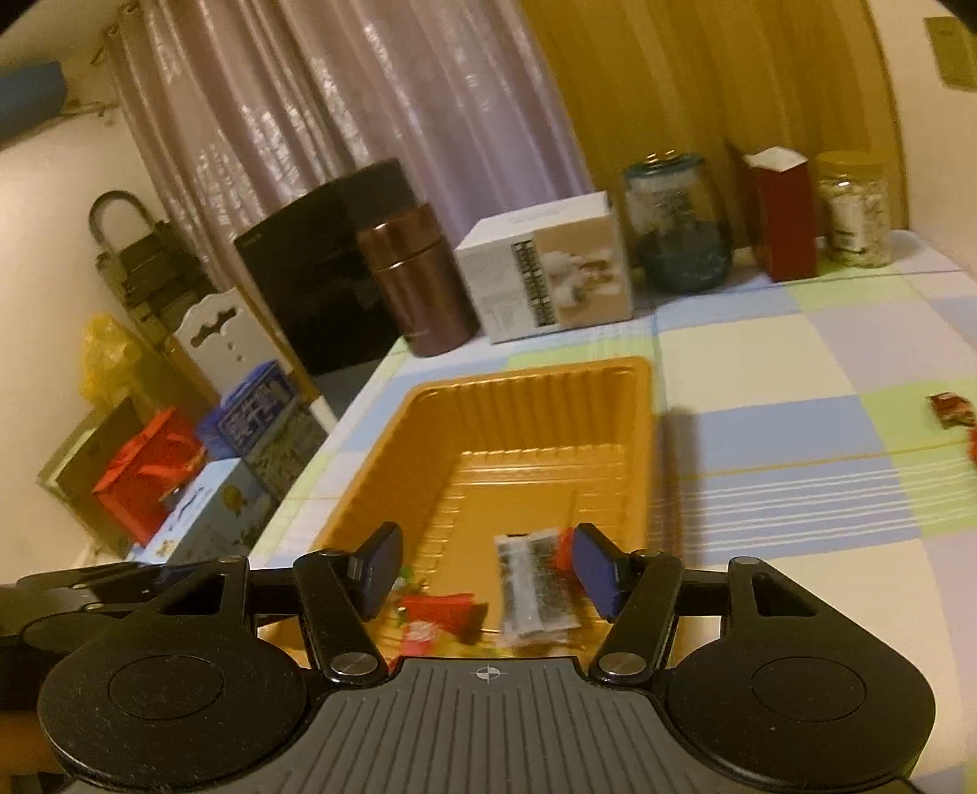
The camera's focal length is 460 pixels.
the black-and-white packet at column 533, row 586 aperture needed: 4 cm
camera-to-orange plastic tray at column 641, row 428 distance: 27 cm
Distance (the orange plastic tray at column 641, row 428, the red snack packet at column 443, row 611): 17 cm
